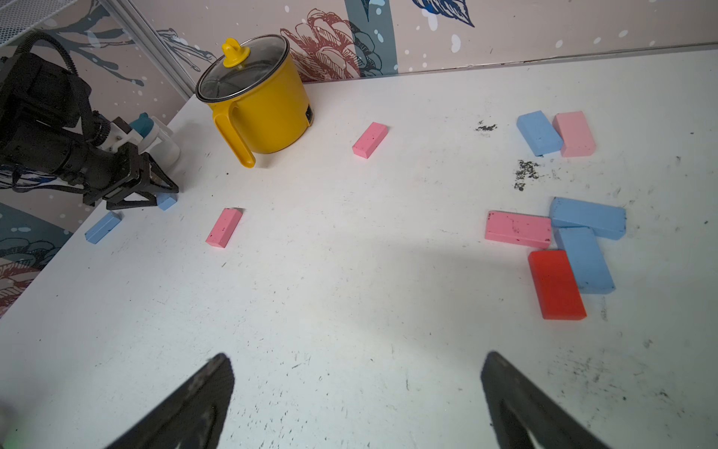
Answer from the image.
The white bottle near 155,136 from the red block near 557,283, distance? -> Estimated: 698 millimetres.
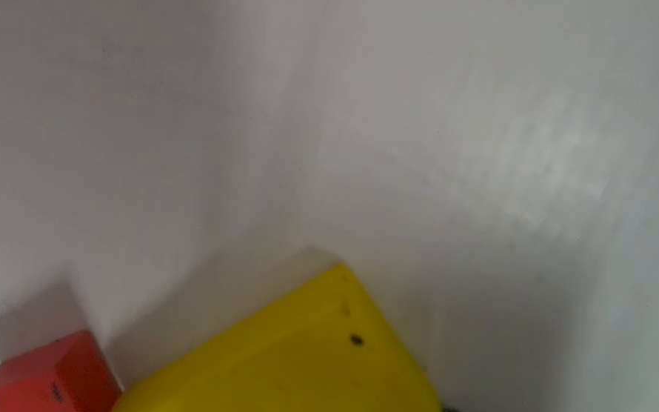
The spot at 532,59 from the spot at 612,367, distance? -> Estimated: 51 millimetres.
